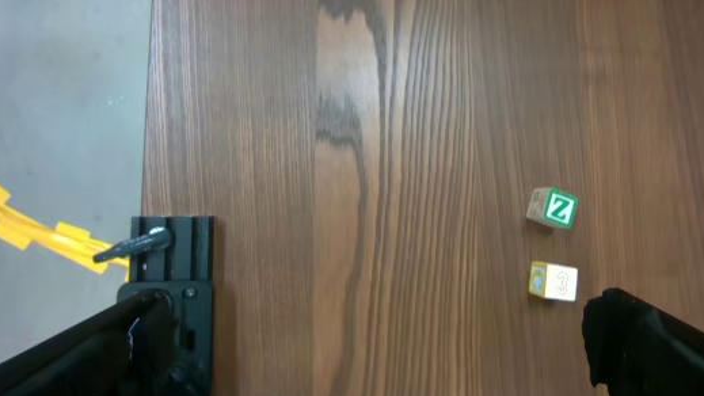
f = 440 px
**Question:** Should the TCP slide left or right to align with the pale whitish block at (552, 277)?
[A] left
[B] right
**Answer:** B

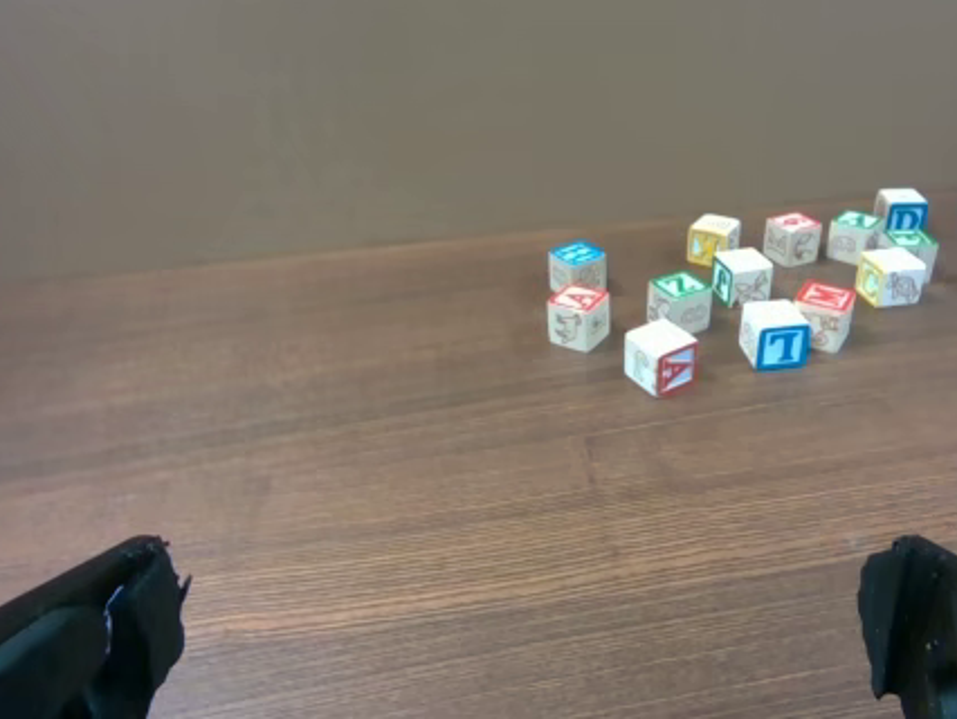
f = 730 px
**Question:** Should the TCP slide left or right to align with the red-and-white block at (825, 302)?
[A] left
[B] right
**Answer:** B

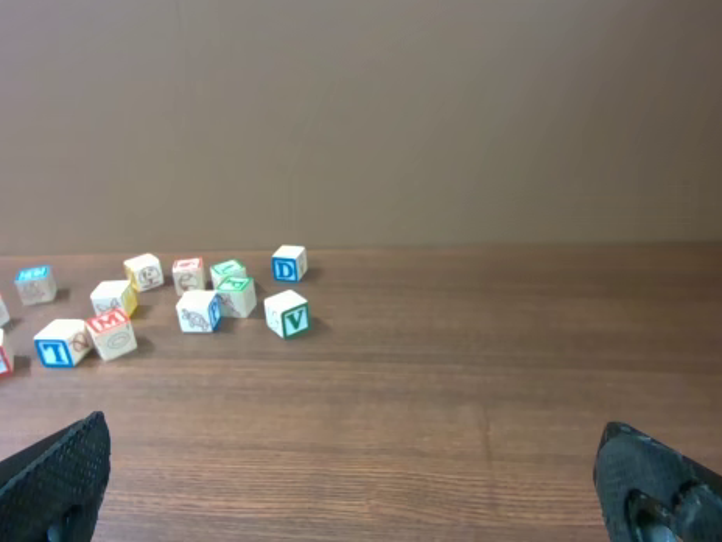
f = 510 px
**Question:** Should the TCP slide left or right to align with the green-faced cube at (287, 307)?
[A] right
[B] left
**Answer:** B

